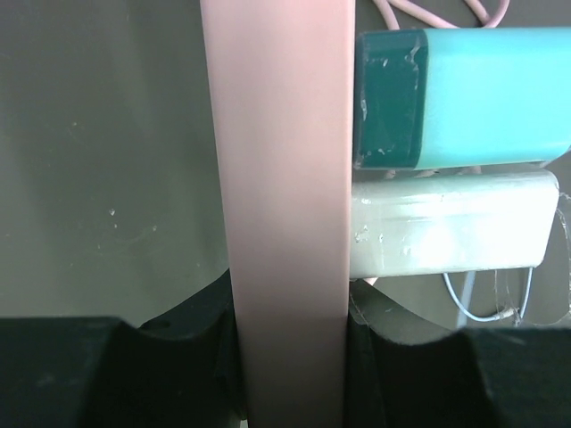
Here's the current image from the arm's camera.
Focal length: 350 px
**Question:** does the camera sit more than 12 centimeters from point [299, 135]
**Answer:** No

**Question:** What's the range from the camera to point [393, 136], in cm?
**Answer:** 7.9 centimeters

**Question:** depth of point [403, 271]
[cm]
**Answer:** 9.8 centimeters

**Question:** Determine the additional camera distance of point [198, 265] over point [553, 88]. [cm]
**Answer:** 11.6 centimeters

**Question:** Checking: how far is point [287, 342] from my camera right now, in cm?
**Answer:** 8.6 centimeters

